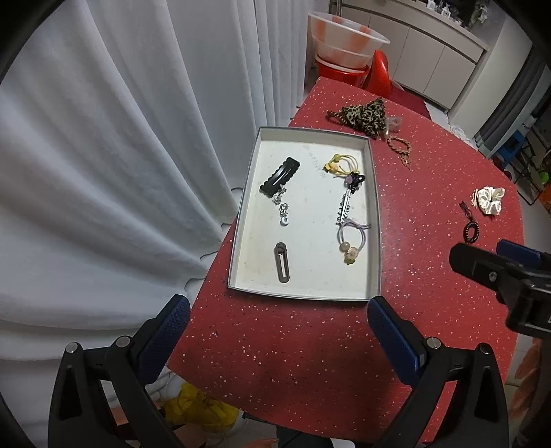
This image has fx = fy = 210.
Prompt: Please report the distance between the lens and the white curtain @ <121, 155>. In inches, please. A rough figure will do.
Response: I'd say 11 inches.

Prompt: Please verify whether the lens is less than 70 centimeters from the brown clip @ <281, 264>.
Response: Yes.

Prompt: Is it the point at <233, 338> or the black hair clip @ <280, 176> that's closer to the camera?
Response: The point at <233, 338> is in front.

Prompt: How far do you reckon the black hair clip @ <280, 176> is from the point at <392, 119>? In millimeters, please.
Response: It comes to 309 millimeters.

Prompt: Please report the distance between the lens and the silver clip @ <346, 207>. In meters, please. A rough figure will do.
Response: Looks like 0.33 meters.

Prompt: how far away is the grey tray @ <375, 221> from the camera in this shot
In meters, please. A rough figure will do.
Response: 0.30 meters or so.

